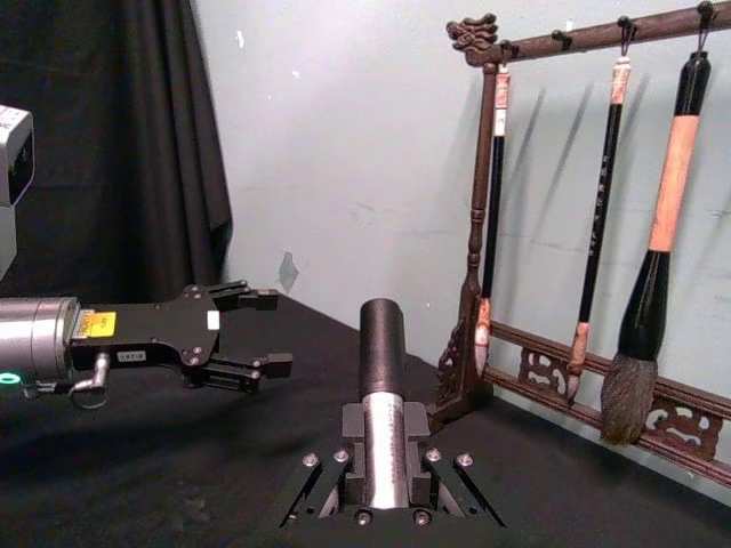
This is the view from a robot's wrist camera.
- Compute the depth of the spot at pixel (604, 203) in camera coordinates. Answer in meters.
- The spot at pixel (604, 203) sits about 0.305 m away.
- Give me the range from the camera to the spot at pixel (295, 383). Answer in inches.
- About 20.1 in.
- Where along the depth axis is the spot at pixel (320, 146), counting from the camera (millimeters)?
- Estimated at 668 mm.
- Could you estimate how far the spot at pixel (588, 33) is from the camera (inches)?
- It's roughly 11.8 in from the lens.
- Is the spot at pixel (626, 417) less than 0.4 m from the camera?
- yes
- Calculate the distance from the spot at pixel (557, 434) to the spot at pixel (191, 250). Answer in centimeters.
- I'd say 76.9 cm.
